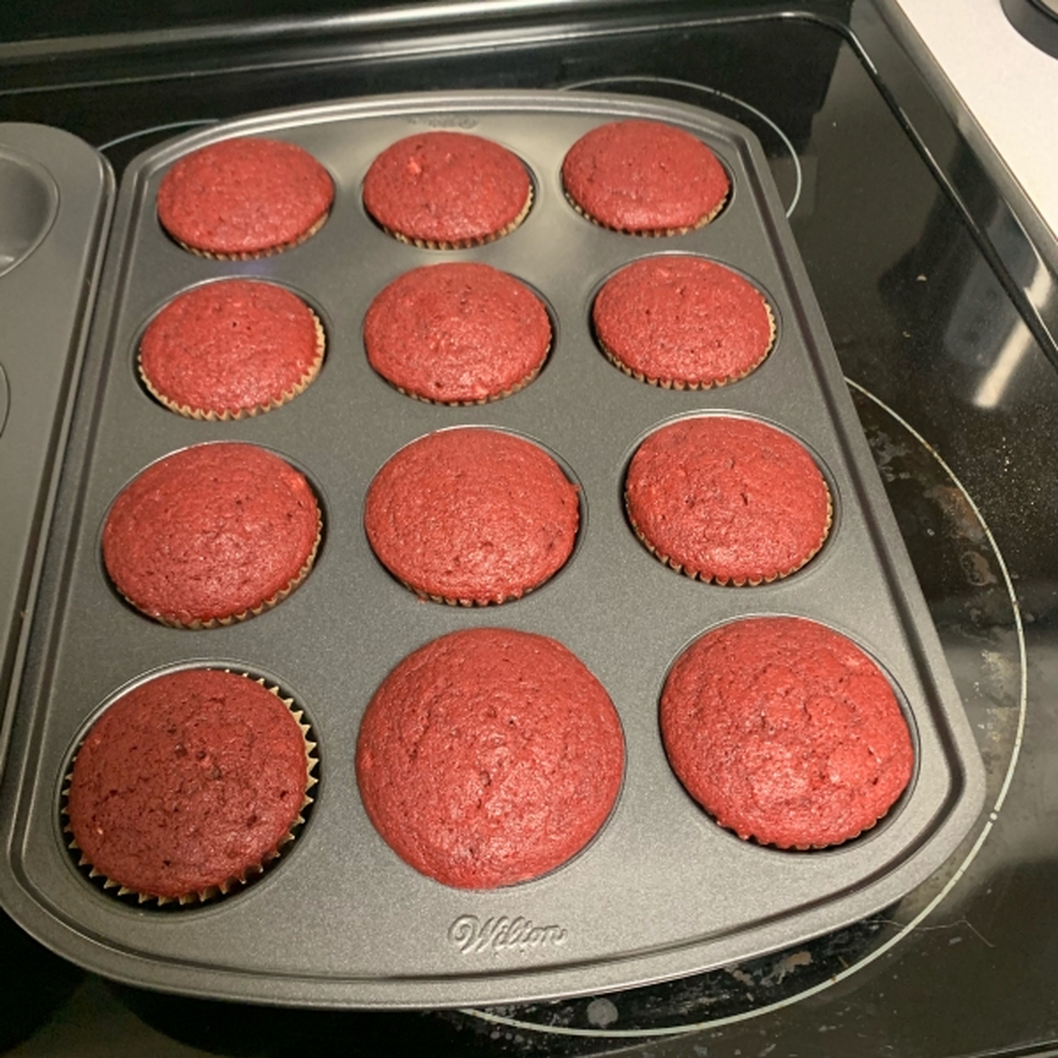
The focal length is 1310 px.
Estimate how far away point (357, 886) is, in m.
0.341
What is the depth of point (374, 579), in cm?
39.0
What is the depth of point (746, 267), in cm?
46.5
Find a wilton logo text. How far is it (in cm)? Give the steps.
Position in the image: (501, 935)
Edges: (448, 935), (565, 937)
Size in pixels = √((565 - 448)² + (937 - 935)²) = 117 px
Physical size ≈ 3.0 cm
Depth = focal length × physical size / size in pixels = 1310 × 3.0 / 117 = 33.6 cm
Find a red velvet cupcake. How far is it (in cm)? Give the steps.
Position in the image: (491, 759)
Edges: (367, 808), (610, 706)
Size in pixels = √((610 - 367)² + (808 - 706)²) = 264 px
Physical size ≈ 7.2 cm
Depth = focal length × physical size / size in pixels = 1310 × 7.2 / 264 = 35.7 cm
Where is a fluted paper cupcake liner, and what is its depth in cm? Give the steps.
Position in the image: (231, 879)
Edges: (104, 889), (318, 762)
Size in pixels = √((318 - 104)² + (889 - 762)²) = 249 px
Physical size ≈ 6.6 cm
Depth = focal length × physical size / size in pixels = 1310 × 6.6 / 249 = 34.7 cm
